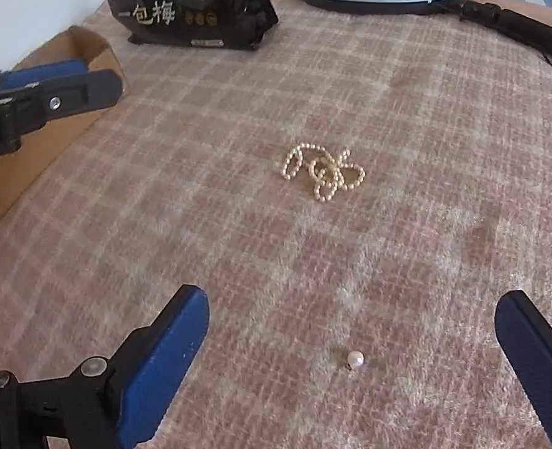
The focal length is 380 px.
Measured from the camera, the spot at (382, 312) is 21.1 centimeters away.
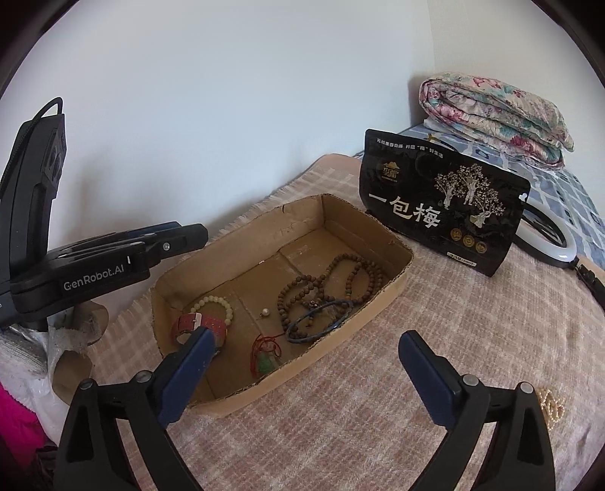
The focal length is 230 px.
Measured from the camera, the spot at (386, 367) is 20.2 centimeters away.
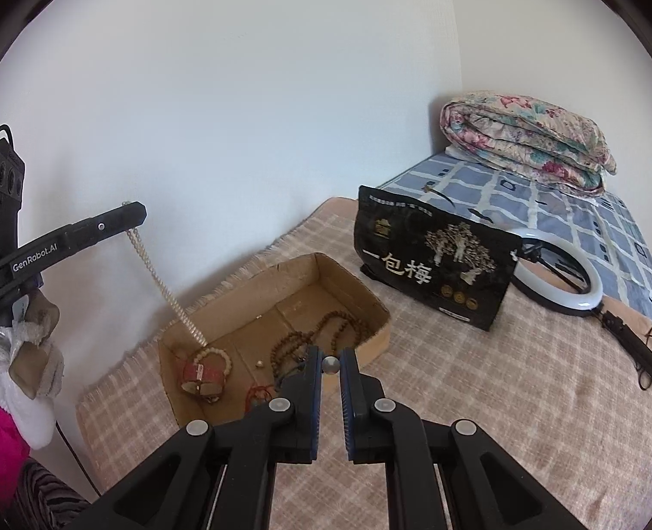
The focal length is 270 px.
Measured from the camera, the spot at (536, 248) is 41.5 centimeters away.
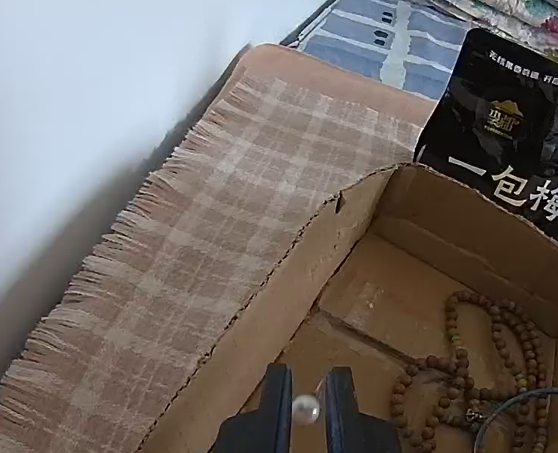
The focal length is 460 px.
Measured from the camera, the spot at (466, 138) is 30.9 centimeters away.
